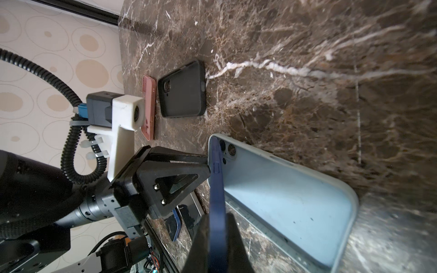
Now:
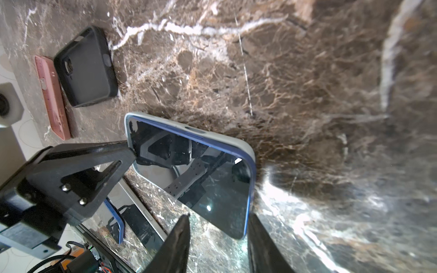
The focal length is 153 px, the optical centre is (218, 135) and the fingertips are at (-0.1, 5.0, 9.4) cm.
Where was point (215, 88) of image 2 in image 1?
[314, 127]
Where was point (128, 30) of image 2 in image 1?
[227, 64]
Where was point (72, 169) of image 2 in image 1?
[164, 173]
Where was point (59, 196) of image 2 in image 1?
[151, 192]
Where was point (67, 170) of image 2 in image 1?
[161, 173]
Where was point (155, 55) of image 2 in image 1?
[250, 88]
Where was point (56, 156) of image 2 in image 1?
[154, 157]
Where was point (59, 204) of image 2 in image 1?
[149, 198]
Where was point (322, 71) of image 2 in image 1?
out of view
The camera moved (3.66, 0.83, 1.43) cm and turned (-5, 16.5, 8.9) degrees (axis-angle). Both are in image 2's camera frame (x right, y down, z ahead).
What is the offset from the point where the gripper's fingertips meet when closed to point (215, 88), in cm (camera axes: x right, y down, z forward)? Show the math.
Match in image 1: (314, 127)
Lens distortion: small
Without the rotation = (314, 127) rotated by (5, -16.5, -8.9) degrees = (259, 105)
Disparity in x = 259 - 215 = 44 px
Pixels from centre = 259 - 218 = 41 px
Depth = (focal length · move right - pixels from centre · move ahead) / disparity = (153 · 3.66 - 41 · 1.43) / 44 = (559.98 - 58.63) / 44 = 501.35 / 44 = 11.4 cm
Right of the camera ≈ -0.2 cm
Down from the camera ≈ -3.3 cm
From the fingertips = (right, down, depth) - fingertips = (-0.2, -3.3, 11.4) - (-0.1, 5.0, 9.4) = (-0.1, -8.3, 2.0) cm
Between the fingers? no
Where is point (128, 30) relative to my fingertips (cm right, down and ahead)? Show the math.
Match in image 1: (227, 64)
Lens distortion: small
Without the rotation = (227, 64) rotated by (5, -16.5, -8.9) degrees = (168, 47)
Disparity in x = 168 - 128 = 40 px
Pixels from centre = 168 - 218 = -50 px
Depth = (focal length · move right - pixels from centre · move ahead) / disparity = (153 · 3.66 - (-50) · 1.43) / 40 = (559.98 - (-71.5)) / 40 = 631.48 / 40 = 15.8 cm
Right of the camera ≈ -9.4 cm
Down from the camera ≈ -10.2 cm
From the fingertips = (right, down, depth) - fingertips = (-9.4, -10.2, 15.8) - (-0.1, 5.0, 9.4) = (-9.3, -15.2, 6.4) cm
Between the fingers? no
